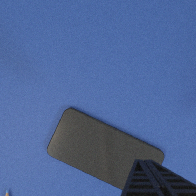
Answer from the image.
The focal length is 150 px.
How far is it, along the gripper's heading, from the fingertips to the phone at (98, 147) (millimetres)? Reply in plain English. In the gripper's forward direction, the gap from the tips to the phone at (98, 147) measures 102 millimeters.
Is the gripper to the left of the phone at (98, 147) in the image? Nope.
